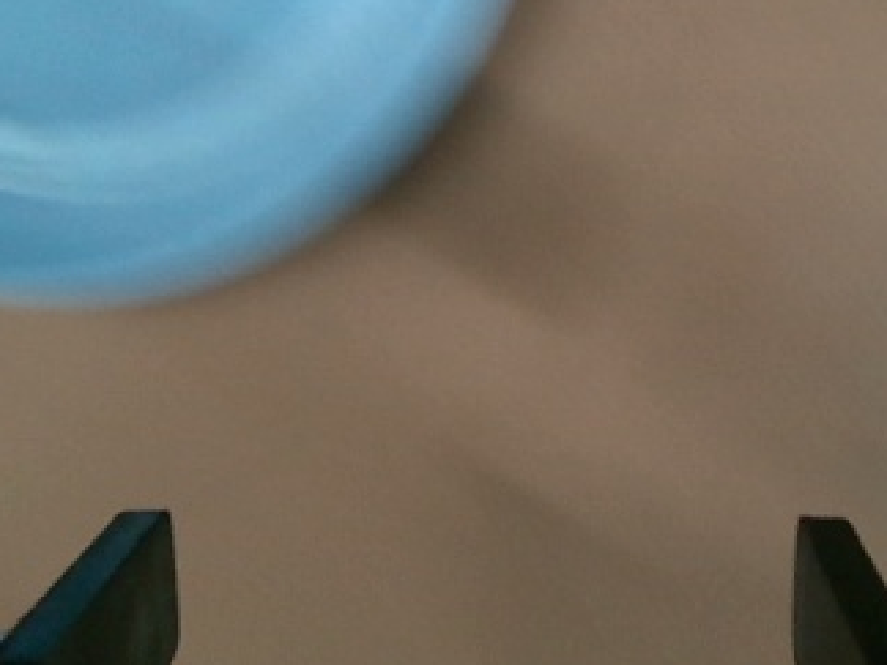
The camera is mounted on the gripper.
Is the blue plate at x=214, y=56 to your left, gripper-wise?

Yes.

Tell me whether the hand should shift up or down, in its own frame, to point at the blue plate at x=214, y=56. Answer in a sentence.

In the end effector's frame, pointing straight at the blue plate at x=214, y=56 requires the gripper to move up.

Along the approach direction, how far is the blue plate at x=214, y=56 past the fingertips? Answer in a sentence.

The fingertips would come level with the blue plate at x=214, y=56 after a forward move of 0.061 m.

